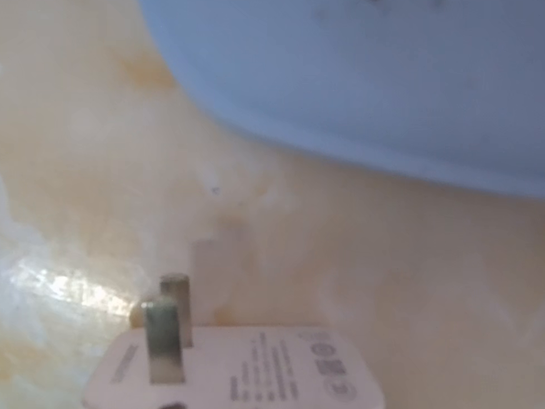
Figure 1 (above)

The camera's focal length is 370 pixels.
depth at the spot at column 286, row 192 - 86 mm
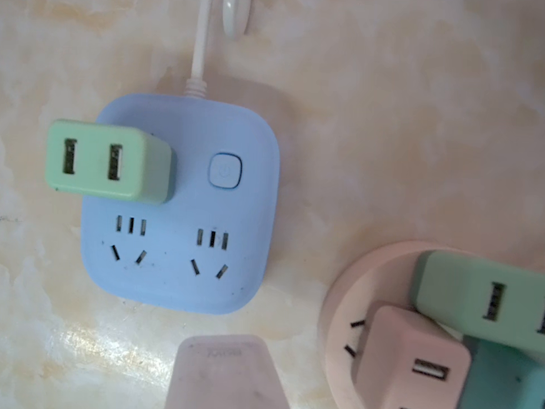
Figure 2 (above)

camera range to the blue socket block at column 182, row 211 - 181 mm
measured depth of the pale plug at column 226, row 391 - 85 mm
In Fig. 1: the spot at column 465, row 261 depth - 92 mm
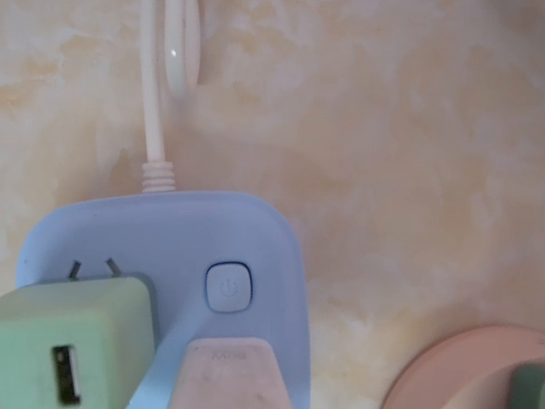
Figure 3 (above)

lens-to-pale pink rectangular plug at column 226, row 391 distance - 86 mm
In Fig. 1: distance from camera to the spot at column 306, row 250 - 88 mm
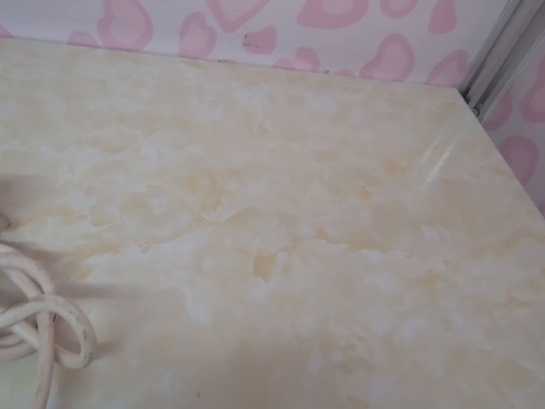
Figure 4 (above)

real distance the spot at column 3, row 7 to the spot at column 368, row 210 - 409 mm
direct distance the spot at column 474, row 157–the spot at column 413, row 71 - 152 mm
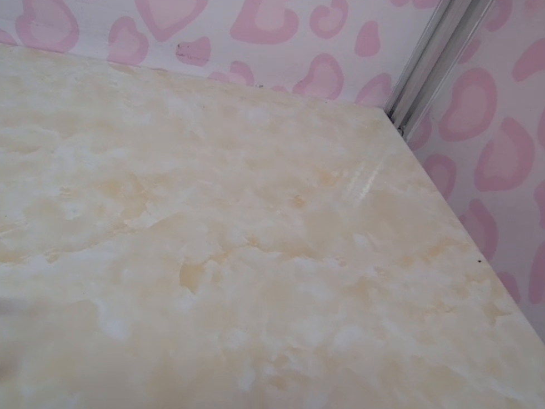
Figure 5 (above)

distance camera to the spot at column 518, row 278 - 363 mm
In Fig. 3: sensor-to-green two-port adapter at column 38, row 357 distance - 71 mm
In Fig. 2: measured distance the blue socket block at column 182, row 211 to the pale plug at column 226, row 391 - 108 mm
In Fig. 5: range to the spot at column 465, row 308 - 272 mm
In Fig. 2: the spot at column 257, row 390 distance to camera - 86 mm
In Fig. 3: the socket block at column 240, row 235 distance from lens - 121 mm
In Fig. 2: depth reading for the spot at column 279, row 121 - 211 mm
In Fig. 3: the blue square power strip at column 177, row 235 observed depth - 119 mm
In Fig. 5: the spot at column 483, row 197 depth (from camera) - 408 mm
